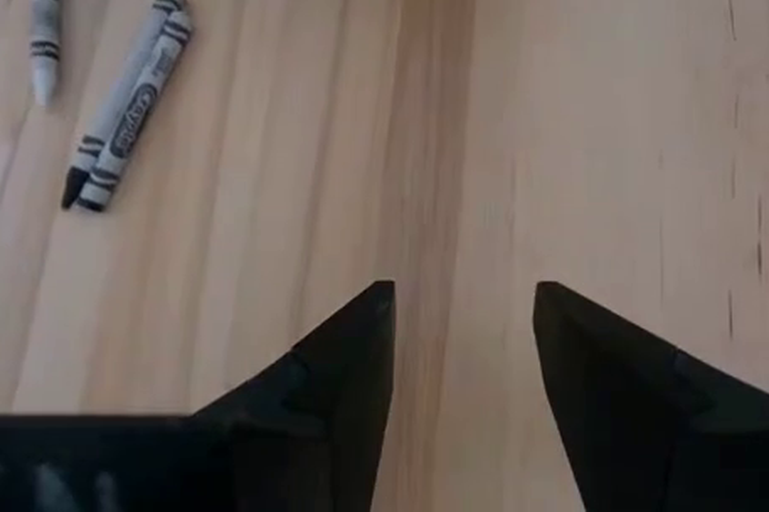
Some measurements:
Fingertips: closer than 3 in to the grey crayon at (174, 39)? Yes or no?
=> No.
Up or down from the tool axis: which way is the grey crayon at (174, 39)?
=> Up.
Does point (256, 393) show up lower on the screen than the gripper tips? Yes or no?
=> Yes.
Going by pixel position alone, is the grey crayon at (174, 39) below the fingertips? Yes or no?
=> No.
